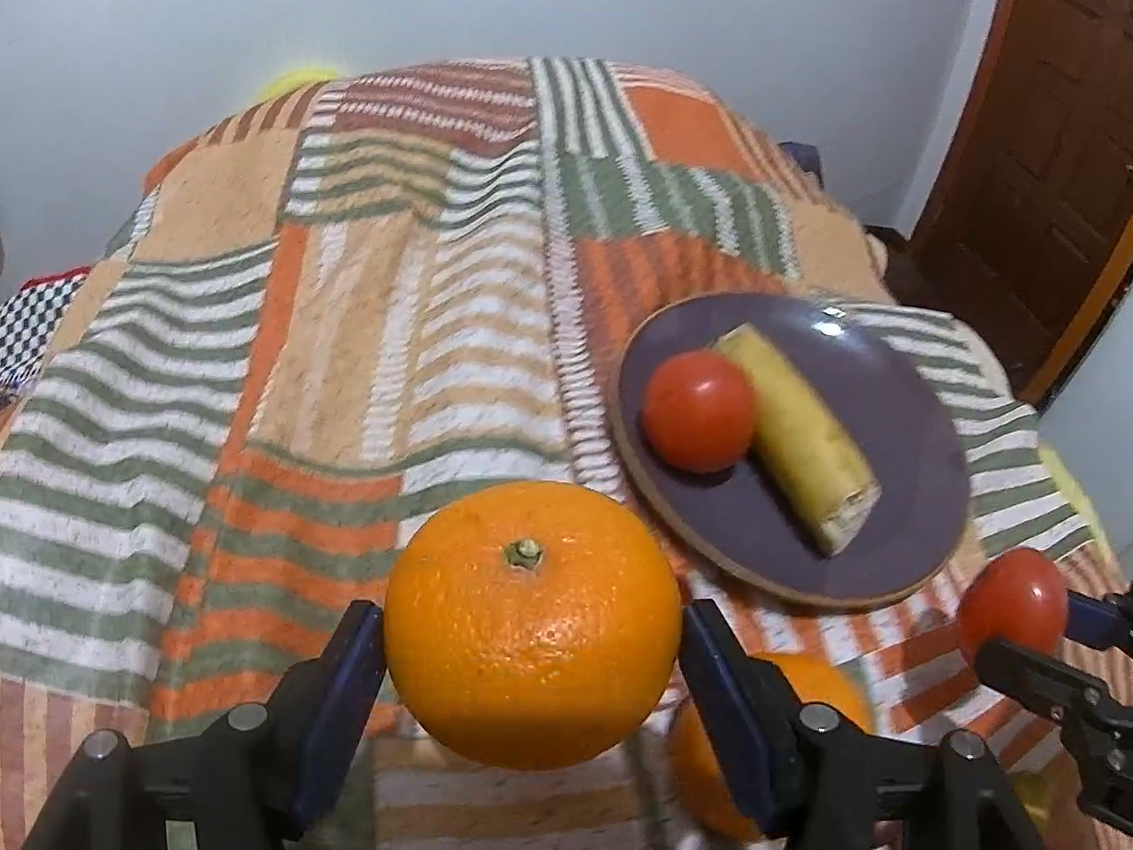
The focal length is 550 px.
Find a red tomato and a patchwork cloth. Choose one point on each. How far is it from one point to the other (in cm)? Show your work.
Red tomato: at (699, 403), depth ≈ 20.8 cm
Patchwork cloth: at (374, 299), depth ≈ 28.8 cm
Gap across the image ≈ 17.1 cm
Depth gap = 28.8 - 20.8 = 8.0 cm
Straight-line distance = √(gap across the image² + depth gap²) = √(17.1² + 8.0²) = 18.9 cm
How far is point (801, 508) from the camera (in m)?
0.21
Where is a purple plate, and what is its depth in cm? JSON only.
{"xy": [738, 518], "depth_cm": 21.6}
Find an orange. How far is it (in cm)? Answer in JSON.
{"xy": [532, 626], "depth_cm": 9.5}
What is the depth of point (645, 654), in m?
0.10
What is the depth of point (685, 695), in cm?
17.3
